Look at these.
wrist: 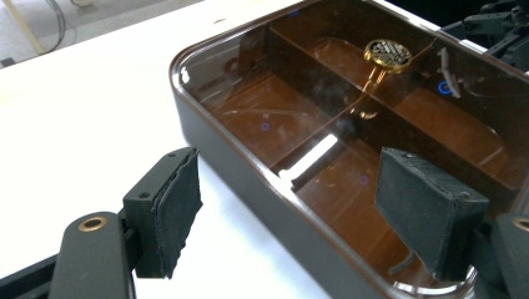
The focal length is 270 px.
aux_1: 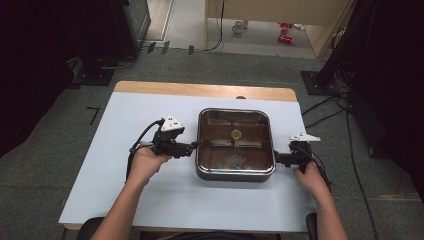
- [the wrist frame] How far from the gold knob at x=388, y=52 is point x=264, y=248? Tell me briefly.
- Looks like 6.6 in.
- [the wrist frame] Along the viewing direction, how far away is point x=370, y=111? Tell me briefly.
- It's about 9.2 in away.
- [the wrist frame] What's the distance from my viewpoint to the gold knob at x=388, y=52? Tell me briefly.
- Close to 7.6 in.
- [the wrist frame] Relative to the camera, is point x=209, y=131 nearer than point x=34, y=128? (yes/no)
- Yes.
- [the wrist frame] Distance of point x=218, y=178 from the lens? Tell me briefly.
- Estimated at 9.0 in.
